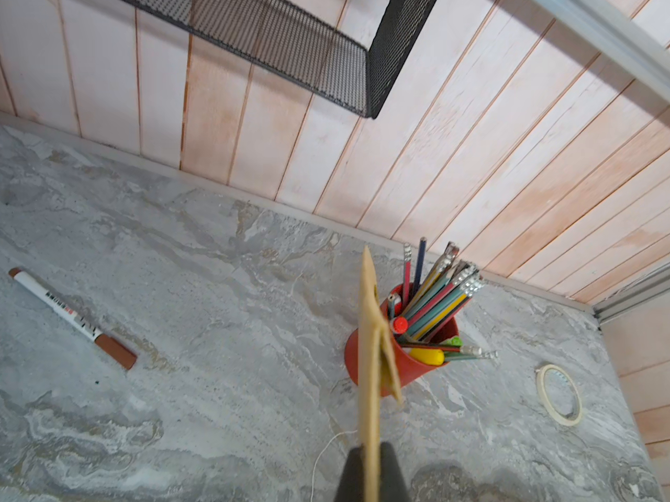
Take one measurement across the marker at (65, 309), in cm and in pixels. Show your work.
True span ≈ 14.0 cm
Endpoints: (13, 268), (133, 364)
Apparent span = √((133 − 13)² + (364 − 268)²) = 154 px
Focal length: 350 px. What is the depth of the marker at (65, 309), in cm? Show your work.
Depth = focal length × true span / apparent span = 350 × 14.0 / 154 = 31.8 cm
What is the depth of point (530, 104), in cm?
44.9
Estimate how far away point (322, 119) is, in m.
0.453
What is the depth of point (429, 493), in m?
0.412
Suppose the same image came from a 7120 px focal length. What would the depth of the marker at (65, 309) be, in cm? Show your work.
Depth = focal length × true span / apparent span = 7120 × 14.0 / 154 = 647.3 cm
